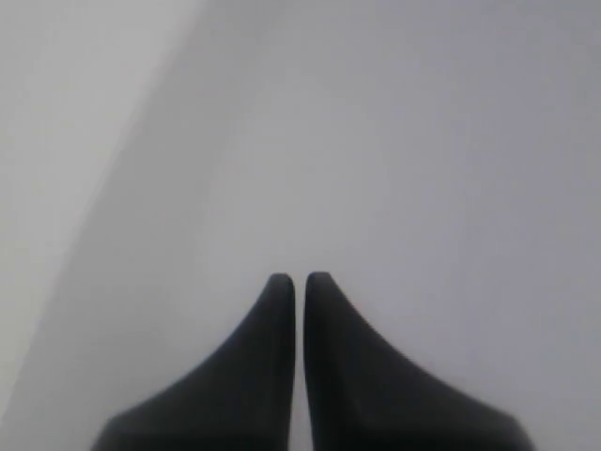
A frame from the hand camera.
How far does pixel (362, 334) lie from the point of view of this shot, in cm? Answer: approximately 8.5 centimetres
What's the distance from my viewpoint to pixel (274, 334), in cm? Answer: approximately 8.4 centimetres
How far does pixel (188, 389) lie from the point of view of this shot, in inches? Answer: approximately 2.6 inches
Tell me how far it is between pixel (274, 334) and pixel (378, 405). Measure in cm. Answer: approximately 2.9 centimetres
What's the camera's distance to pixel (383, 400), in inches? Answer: approximately 2.4 inches
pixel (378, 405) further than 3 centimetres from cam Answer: yes
